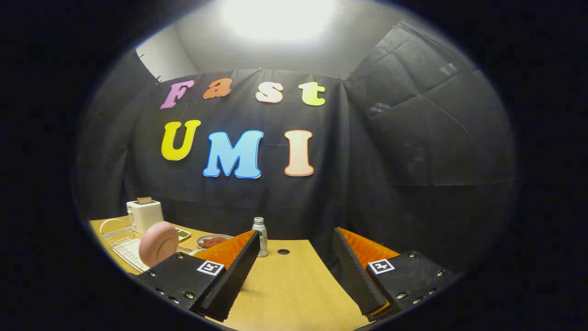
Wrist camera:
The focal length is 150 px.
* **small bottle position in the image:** [263, 237]
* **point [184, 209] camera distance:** 68.4 cm
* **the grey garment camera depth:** Not in this picture
